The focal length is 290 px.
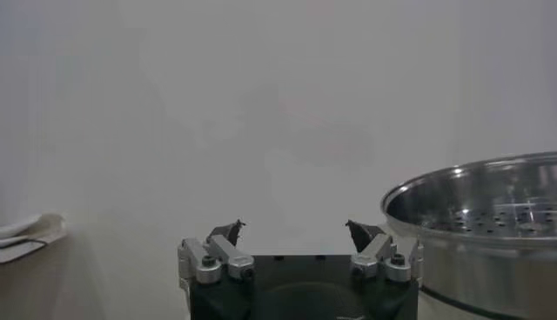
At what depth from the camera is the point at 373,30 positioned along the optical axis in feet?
1.934

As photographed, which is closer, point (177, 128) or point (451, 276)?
point (451, 276)

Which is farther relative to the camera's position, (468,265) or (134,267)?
(134,267)

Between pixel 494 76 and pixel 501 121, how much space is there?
0.323 feet

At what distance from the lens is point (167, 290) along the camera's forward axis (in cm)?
65.5

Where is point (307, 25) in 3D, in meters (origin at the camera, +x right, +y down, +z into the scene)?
(0.057, -0.279, 0.587)

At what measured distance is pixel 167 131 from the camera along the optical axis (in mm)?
609

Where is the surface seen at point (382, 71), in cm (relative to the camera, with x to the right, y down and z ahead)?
(21.6, -18.8, 60.1)

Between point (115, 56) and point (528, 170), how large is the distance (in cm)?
75.6

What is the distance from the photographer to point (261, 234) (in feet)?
2.110

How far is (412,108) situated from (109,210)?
699 mm

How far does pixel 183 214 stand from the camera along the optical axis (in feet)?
2.076

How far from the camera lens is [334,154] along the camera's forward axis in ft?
2.042

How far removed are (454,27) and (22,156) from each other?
957mm

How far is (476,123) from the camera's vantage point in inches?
24.28

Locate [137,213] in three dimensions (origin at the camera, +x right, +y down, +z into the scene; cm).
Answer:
(-31.6, 11.6, 63.0)

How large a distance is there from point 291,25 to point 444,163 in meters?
0.445

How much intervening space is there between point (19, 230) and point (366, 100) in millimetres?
755

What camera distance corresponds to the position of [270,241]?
2.119ft

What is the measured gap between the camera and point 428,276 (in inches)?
11.31
